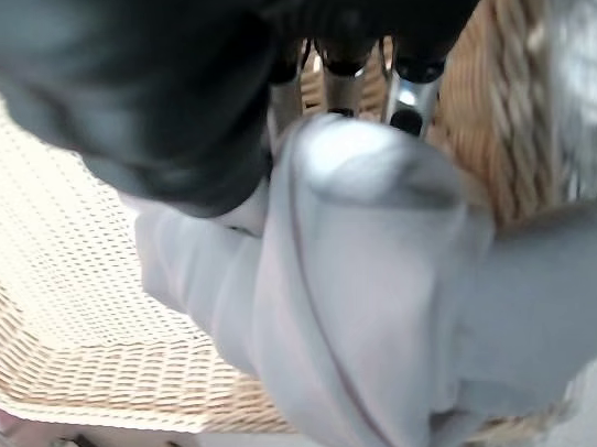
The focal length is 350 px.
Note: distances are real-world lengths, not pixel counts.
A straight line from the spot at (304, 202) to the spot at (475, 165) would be 137 mm long.
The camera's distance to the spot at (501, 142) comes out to 171 mm.
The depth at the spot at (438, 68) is 99 mm.
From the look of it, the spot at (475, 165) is 185 mm from the camera.
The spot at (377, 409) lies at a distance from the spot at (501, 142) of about 146 mm.
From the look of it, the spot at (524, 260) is 82 mm from the camera.
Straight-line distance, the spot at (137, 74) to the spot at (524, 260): 87 mm.
